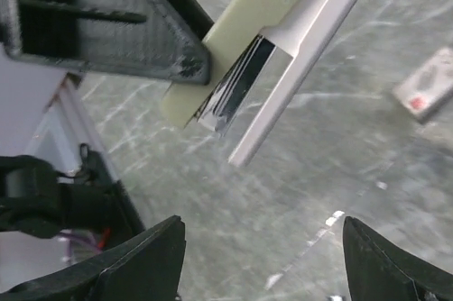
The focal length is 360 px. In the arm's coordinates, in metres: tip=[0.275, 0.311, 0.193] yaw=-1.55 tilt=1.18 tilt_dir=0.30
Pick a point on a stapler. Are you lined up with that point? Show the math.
Stapler: at (291, 8)
Going straight down, the gripper lands at: (390, 242)
Error right in the image ≈ 0.028 m (as if seen from straight overhead; perspective puts the point's pixel left of the landing spot)
Error up in the image ≈ 0.079 m
Image right, in the arm's axes = (cos(yaw), sin(yaw)) = (cos(-1.55), sin(-1.55)) = (0.021, -1.000)
Image up, in the arm's axes = (-sin(yaw), cos(yaw)) = (1.000, 0.021)
Move = error right · image right + error up · image up = 0.028 · (0.021, -1.000) + 0.079 · (1.000, 0.021) = (0.080, -0.026) m
Goal = tip + move = (0.275, 0.311) + (0.080, -0.026) = (0.355, 0.285) m
Length of the move = √(0.080² + (-0.026)²) = 0.084 m
Lined up (within 0.02 m)? 0.084 ≥ 0.02, so no
